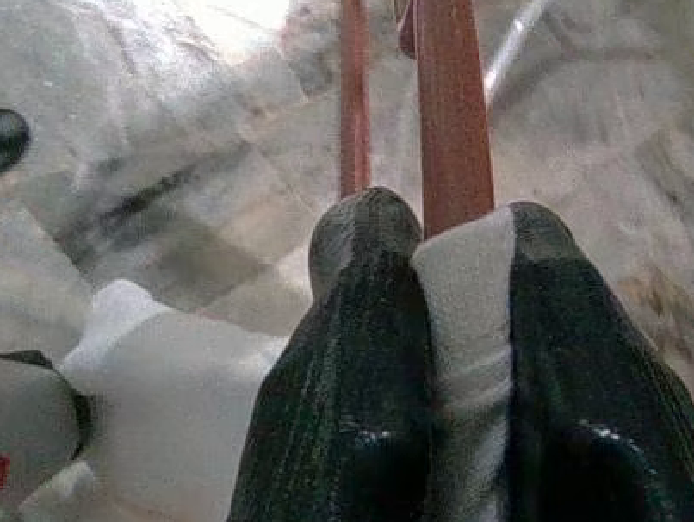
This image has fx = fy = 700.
In terms of distance from the camera, does pixel (436, 14) exceed pixel (104, 186)?
=> No
What depth would a depth sensor at the camera report for pixel (26, 88)? Round it.
=> About 82 cm
Need the closer of pixel (24, 374) and pixel (18, 254) to the camera.
=> Pixel (24, 374)
